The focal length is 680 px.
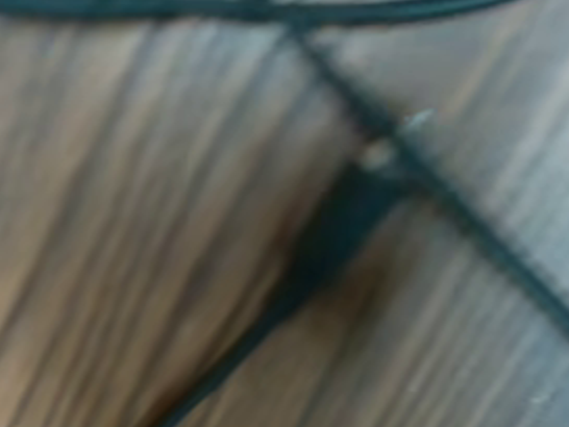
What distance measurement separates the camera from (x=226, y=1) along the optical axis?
132 mm

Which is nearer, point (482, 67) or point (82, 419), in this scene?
point (482, 67)

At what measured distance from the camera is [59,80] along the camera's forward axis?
0.14 meters

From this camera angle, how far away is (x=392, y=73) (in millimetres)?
131

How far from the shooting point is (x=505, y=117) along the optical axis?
13.1 centimetres

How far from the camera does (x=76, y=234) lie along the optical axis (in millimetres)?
144

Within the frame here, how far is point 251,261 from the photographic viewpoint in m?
0.14

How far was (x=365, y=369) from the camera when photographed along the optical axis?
14.3cm

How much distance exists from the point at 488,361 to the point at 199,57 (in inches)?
3.39

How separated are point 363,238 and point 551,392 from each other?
0.05 metres

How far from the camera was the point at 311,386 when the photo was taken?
0.474ft

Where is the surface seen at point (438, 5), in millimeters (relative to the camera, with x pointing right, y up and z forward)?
(29, 40, 128)

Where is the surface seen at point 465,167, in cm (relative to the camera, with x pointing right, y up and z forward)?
(3.6, 0.9, 13.3)

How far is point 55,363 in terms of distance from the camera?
0.491 feet

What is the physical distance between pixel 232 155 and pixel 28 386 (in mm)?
69

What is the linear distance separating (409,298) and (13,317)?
0.09 m

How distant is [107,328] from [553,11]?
0.363 ft

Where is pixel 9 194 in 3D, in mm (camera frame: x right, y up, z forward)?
(-57, 4, 144)

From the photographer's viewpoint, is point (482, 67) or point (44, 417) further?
point (44, 417)
